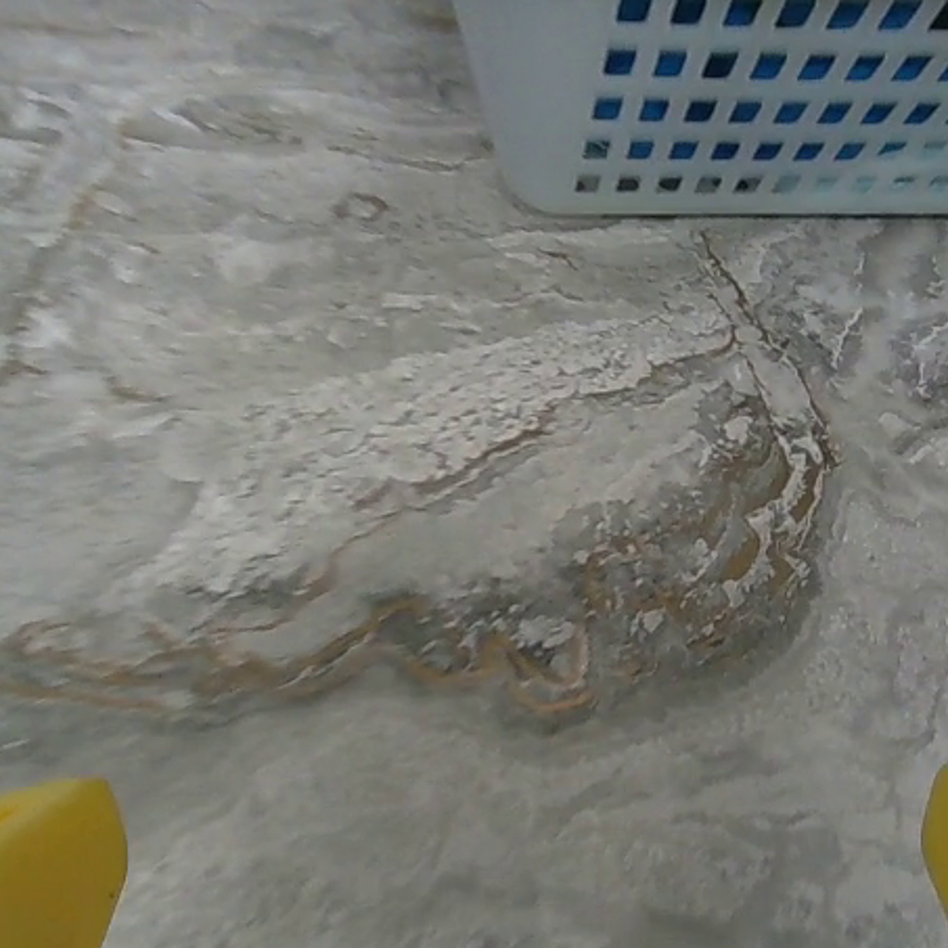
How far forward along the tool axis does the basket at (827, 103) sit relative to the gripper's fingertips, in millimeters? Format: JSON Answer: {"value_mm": 132}
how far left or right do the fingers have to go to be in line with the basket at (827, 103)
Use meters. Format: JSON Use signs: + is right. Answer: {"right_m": 0.069}
